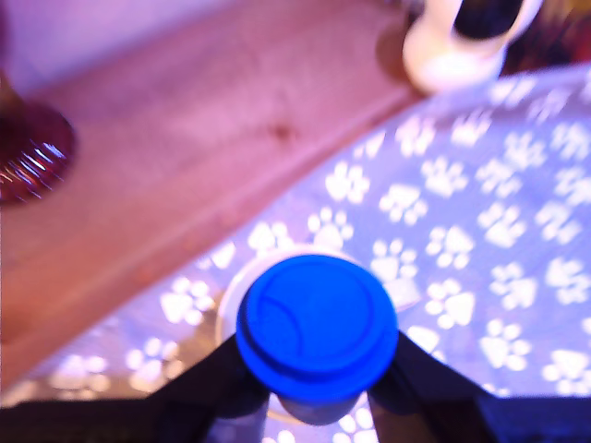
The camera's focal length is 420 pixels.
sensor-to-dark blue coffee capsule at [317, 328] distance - 3.3 inches
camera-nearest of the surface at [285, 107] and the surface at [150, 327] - the surface at [150, 327]
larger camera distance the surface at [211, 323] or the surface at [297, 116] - the surface at [297, 116]
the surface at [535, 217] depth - 12.2 inches
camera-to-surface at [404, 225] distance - 11.9 inches
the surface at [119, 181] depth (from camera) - 12.2 inches
